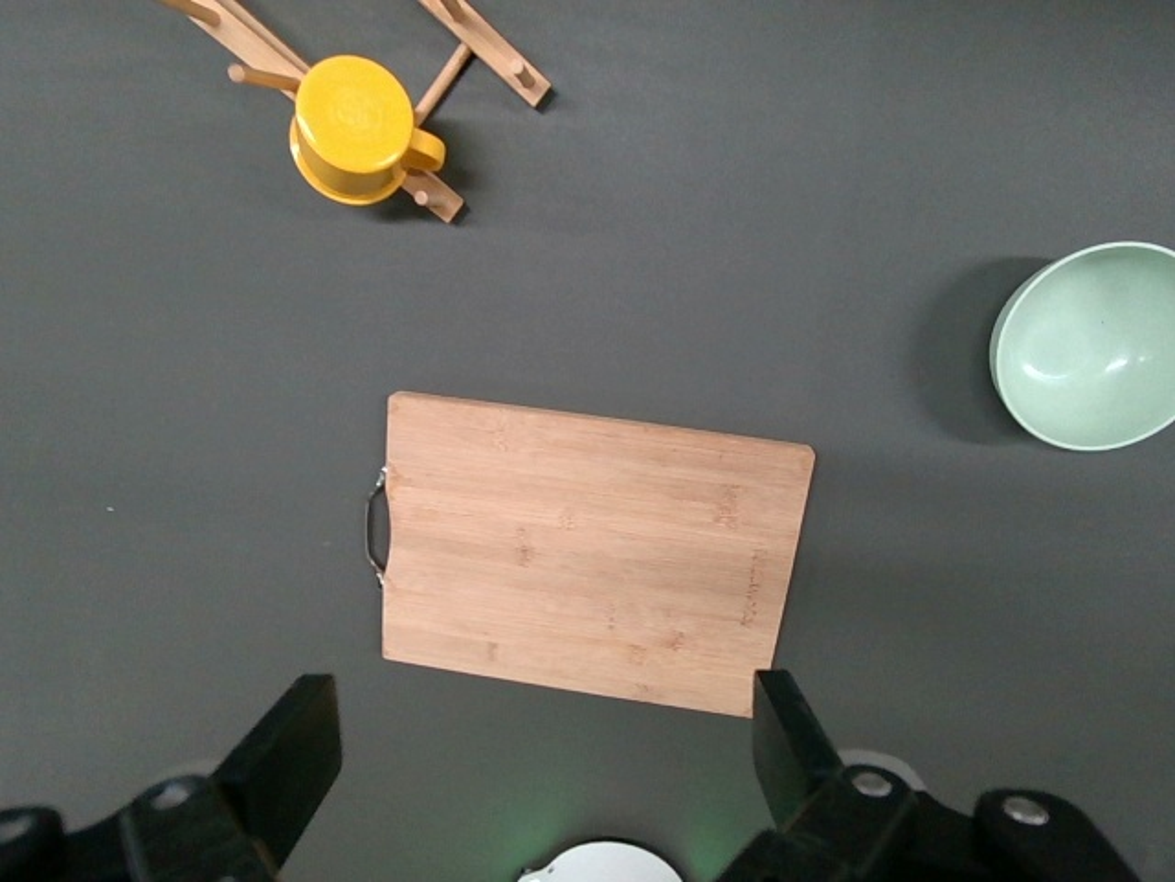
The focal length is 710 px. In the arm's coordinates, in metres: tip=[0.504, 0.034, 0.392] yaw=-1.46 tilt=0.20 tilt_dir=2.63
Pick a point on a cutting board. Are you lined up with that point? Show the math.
Cutting board: pixel (597, 555)
Going straight down, the gripper lands at: (639, 402)
Error right in the picture ≈ -0.033 m
Error up in the picture ≈ -0.123 m
Picture right, in the arm's axes = (cos(yaw), sin(yaw)) = (cos(-1.46), sin(-1.46)) = (0.111, -0.994)
Picture up, in the arm's axes = (-sin(yaw), cos(yaw)) = (0.994, 0.111)
Move = error right · picture right + error up · picture up = -0.033 · (0.111, -0.994) + (-0.123) · (0.994, 0.111) = (-0.126, 0.019) m
Goal = tip + move = (0.504, 0.034) + (-0.126, 0.019) = (0.378, 0.053) m
Length of the move = √((-0.126)² + 0.019²) = 0.127 m
Lined up (within 0.02 m)? 0.127 ≥ 0.02, so no
